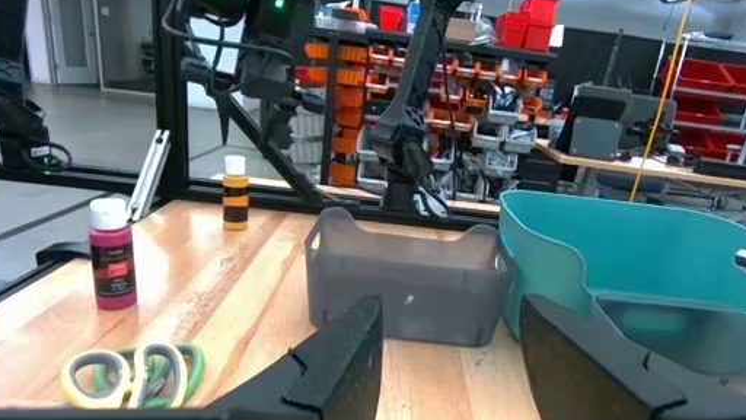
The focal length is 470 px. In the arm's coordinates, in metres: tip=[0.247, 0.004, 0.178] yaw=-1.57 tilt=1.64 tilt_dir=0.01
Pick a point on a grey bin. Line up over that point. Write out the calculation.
Grey bin: pixel (402, 280)
Where the gripper would land: below the image
Error right in the image ≈ -0.001 m
Error up in the image ≈ 0.285 m
Image right, in the arm's axes = (cos(yaw), sin(yaw)) = (cos(-1.57), sin(-1.57)) = (0.001, -1.000)
Image up, in the arm's axes = (-sin(yaw), cos(yaw)) = (1.000, 0.001)
Move = error right * image right + error up * image up = -0.001 * (0.001, -1.000) + 0.285 * (1.000, 0.001) = (0.285, 0.001) m
New position = tip + move = (0.247, 0.004) + (0.285, 0.001) = (0.532, 0.005) m
Length of the move = sqrt(0.285^2 + 0.001^2) = 0.285 m
Lined up already (within 0.02 m)? 0.285 >= 0.02, so no
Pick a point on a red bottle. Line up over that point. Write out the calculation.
Red bottle: pixel (112, 254)
Where the gripper would land: below the image
Error right in the image ≈ -0.261 m
Error up in the image ≈ 0.290 m
Image right, in the arm's axes = (cos(yaw), sin(yaw)) = (cos(-1.57), sin(-1.57)) = (0.001, -1.000)
Image up, in the arm's axes = (-sin(yaw), cos(yaw)) = (1.000, 0.001)
Move = error right * image right + error up * image up = -0.261 * (0.001, -1.000) + 0.290 * (1.000, 0.001) = (0.290, 0.261) m
New position = tip + move = (0.247, 0.004) + (0.290, 0.261) = (0.537, 0.265) m
Length of the move = sqrt(0.290^2 + 0.261^2) = 0.390 m
Lined up already (within 0.02 m)? 0.390 >= 0.02, so no
